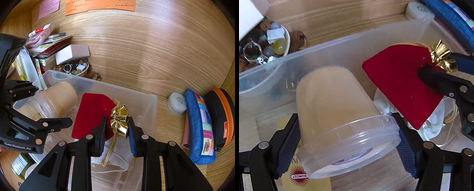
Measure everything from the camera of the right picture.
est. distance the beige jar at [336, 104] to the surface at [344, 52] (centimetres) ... 6.7
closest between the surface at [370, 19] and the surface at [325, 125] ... surface at [325, 125]
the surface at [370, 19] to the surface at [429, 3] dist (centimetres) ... 13.7
